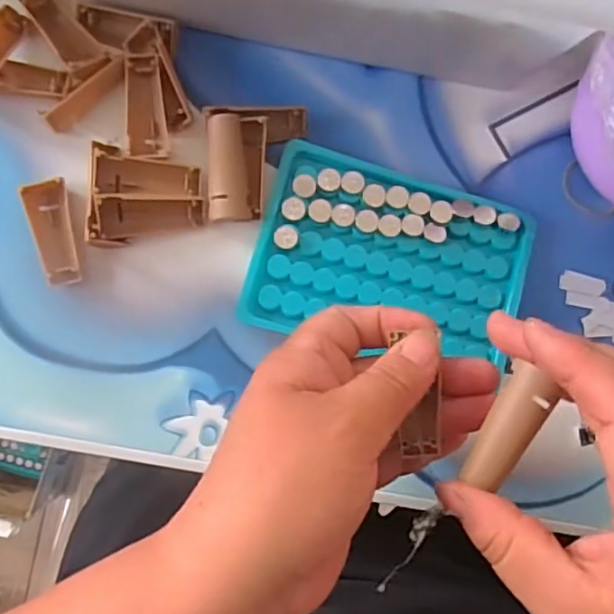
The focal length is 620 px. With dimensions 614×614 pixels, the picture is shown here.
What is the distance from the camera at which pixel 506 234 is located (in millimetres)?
314

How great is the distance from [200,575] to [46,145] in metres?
0.222

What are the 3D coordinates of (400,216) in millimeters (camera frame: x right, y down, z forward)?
(46, -45, 309)

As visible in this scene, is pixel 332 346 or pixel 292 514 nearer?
pixel 292 514

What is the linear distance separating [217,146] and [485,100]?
0.142 metres

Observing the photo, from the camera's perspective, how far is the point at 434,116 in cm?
32.5

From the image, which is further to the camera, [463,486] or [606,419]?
[463,486]

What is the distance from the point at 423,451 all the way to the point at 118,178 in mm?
191

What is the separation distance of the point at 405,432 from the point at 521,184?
15.5 cm

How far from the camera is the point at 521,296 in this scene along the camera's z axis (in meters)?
0.311

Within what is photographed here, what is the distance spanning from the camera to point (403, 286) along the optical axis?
30.9cm

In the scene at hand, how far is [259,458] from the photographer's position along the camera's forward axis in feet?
0.642

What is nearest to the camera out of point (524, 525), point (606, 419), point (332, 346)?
point (606, 419)

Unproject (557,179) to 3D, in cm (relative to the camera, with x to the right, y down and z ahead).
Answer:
(13.0, -6.7, 32.5)

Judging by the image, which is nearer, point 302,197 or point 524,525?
point 524,525

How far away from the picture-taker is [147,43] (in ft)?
1.007

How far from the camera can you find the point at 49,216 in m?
0.300

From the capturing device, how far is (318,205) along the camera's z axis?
0.996 ft

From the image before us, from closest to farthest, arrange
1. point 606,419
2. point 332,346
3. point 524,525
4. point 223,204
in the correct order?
1. point 606,419
2. point 524,525
3. point 332,346
4. point 223,204

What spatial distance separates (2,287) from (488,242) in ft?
0.784

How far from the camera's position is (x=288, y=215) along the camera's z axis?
0.304m

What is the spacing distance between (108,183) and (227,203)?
59mm

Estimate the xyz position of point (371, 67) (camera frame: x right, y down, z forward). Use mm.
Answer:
(33, -124, 324)
